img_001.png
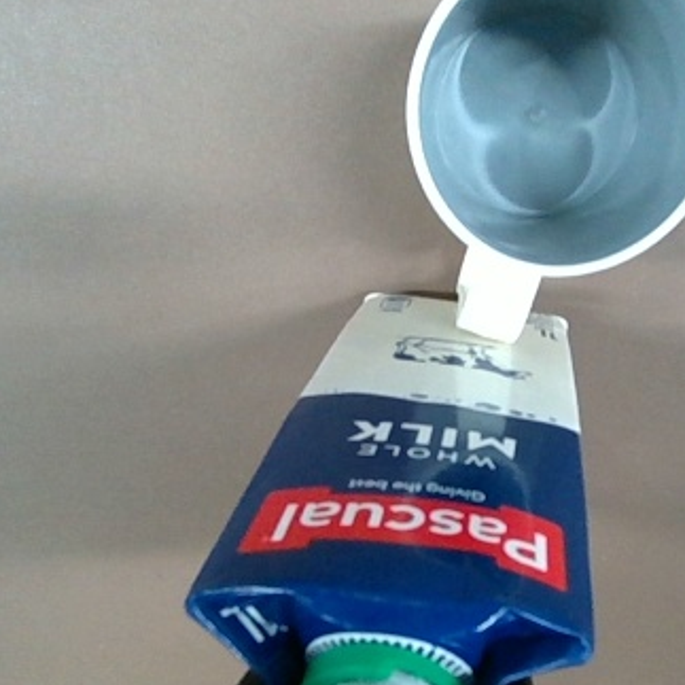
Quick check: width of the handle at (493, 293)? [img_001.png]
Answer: 22 mm.
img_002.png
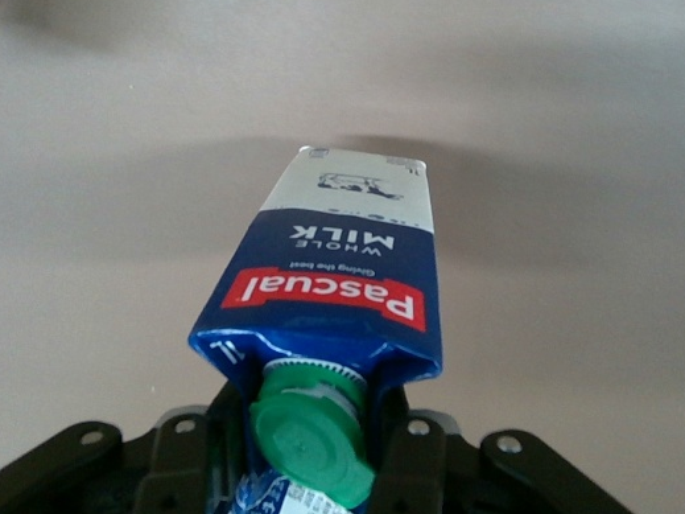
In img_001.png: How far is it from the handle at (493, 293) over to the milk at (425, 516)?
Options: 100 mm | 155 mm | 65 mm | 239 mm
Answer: 100 mm
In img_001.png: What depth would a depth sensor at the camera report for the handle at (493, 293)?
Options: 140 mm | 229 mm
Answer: 229 mm
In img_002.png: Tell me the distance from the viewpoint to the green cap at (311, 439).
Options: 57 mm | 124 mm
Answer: 124 mm
